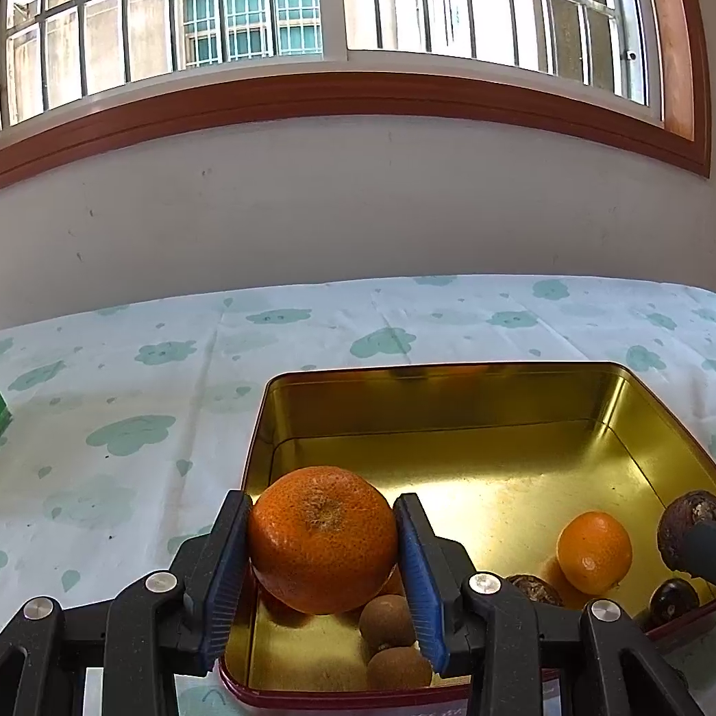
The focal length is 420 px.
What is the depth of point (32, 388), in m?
0.35
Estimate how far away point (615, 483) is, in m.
0.21
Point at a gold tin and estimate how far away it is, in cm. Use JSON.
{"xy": [456, 410], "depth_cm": 25.7}
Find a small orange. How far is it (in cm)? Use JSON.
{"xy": [593, 551], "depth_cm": 14.8}
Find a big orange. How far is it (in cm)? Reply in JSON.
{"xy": [323, 540], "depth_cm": 9.8}
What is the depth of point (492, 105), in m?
0.49
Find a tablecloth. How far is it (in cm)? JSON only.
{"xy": [100, 451], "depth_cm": 27.0}
